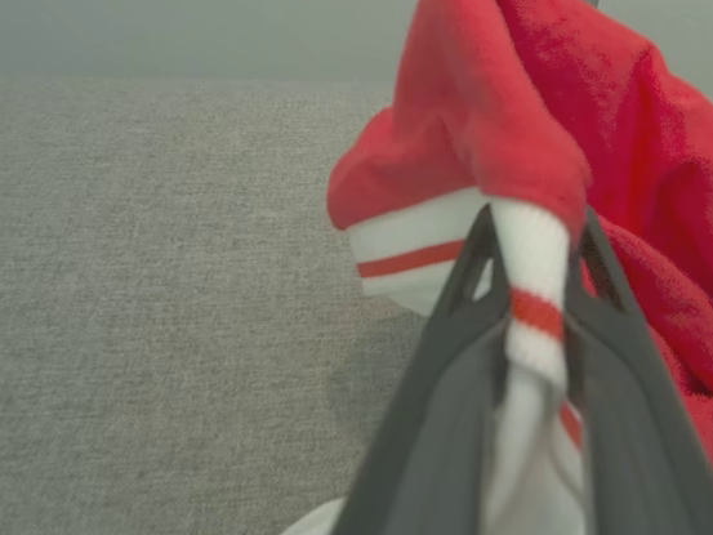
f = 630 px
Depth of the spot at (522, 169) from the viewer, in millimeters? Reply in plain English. The range from the camera to the spot at (522, 169) is 89 millimeters.
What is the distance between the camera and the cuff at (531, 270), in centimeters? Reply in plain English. The camera sees the cuff at (531, 270) at a depth of 8.2 centimeters.
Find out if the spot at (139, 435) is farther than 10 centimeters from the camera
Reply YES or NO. YES
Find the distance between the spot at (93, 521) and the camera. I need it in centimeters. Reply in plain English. The z-distance from the camera to the spot at (93, 521) is 16.9 centimeters.
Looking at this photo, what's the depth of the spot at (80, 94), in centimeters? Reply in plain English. Measured from the camera, the spot at (80, 94) is 33.3 centimeters away.
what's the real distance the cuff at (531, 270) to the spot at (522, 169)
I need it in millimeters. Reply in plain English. The distance separating the cuff at (531, 270) and the spot at (522, 169) is roughly 16 millimeters.
